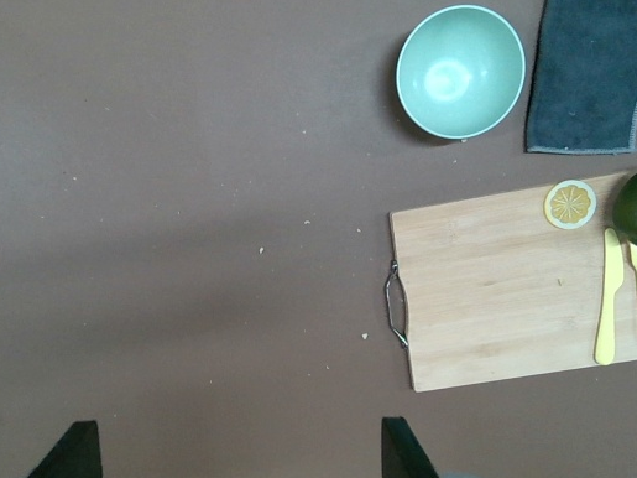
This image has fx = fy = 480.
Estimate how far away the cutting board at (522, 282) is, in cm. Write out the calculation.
Actual span ≈ 23.4 cm
Edges: (409, 298), (602, 271)
Apparent span = √((602 − 409)² + (298 − 271)²) = 195 px
Depth = focal length × actual span ÷ apparent span = 480 × 23.4 ÷ 195 = 57.6 cm
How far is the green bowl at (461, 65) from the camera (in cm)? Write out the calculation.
Actual span ≈ 13.3 cm
Edges: (416, 27), (504, 115)
Apparent span = √((504 − 416)² + (115 − 27)²) = 124 px
Depth = focal length × actual span ÷ apparent span = 480 × 13.3 ÷ 124 = 51.5 cm
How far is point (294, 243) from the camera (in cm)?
59.5
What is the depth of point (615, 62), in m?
0.54
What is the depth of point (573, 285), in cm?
58.0
